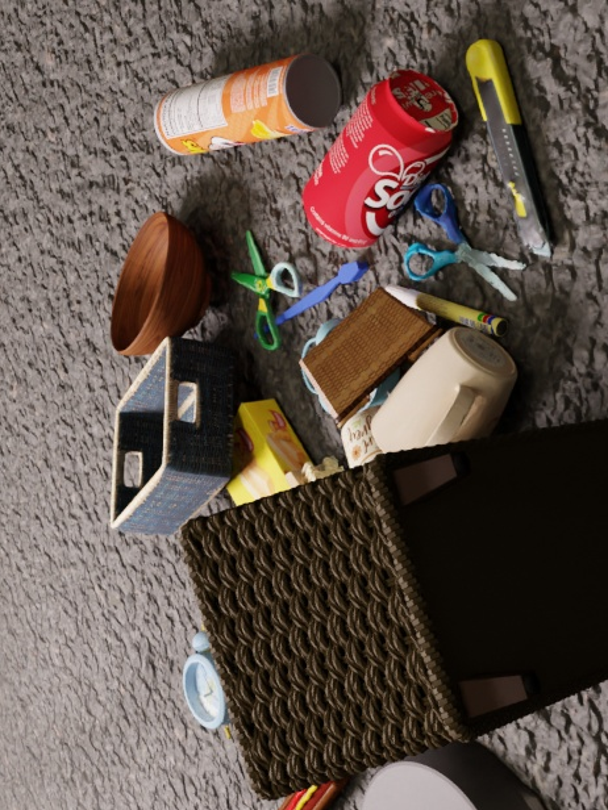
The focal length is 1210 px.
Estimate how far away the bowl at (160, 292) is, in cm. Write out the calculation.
Edges: (172, 216), (126, 356)
Real size parallel to the image plane: about 14.9 cm
Apparent size = sqrt((172 - 126)^2 + (356 - 216)^2) = 147 px
Distance = focal length * real size / apparent size = 1210 * 14.9 / 147 = 122.6 cm
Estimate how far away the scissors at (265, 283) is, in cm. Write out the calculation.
Edges: (248, 231), (275, 350)
Real size parallel to the image plane: about 11.6 cm
Apparent size = sqrt((275 - 248)^2 + (350 - 231)^2) = 122 px
Distance = focal length * real size / apparent size = 1210 * 11.6 / 122 = 115.0 cm
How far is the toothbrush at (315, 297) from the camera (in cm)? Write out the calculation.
Edges: (274, 320), (365, 263)
Real size parallel to the image plane: about 9.9 cm
Apparent size = sqrt((365 - 274)^2 + (320 - 263)^2) = 107 px
Distance = focal length * real size / apparent size = 1210 * 9.9 / 107 = 112.0 cm
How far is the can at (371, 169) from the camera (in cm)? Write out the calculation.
Edges: (436, 81), (324, 240)
Real size parallel to the image plane: about 15.5 cm
Apparent size = sqrt((436 - 324)^2 + (240 - 81)^2) = 194 px
Distance = focal length * real size / apparent size = 1210 * 15.5 / 194 = 96.7 cm
